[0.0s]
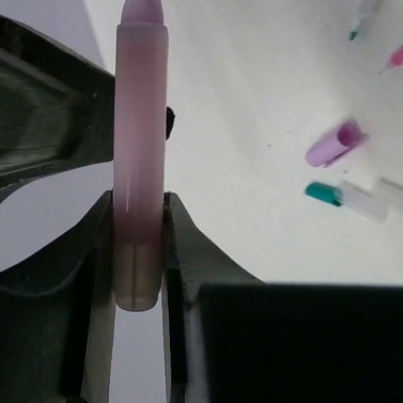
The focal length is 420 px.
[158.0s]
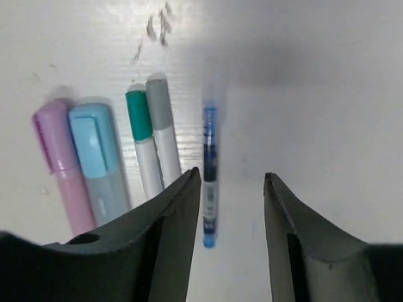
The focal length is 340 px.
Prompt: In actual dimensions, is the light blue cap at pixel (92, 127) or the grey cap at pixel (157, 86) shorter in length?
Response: grey cap

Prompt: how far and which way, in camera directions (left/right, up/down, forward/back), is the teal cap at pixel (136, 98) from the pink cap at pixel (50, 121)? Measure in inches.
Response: right by 1.9, up by 0.6 and forward by 0.5

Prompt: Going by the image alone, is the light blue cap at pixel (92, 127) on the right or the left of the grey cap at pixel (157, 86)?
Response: left

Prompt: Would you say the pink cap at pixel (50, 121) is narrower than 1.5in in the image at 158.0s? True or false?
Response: True.

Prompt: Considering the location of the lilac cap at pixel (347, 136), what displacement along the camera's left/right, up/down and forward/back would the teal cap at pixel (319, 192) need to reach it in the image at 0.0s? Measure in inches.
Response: right by 0.2, up by 1.7 and back by 1.6

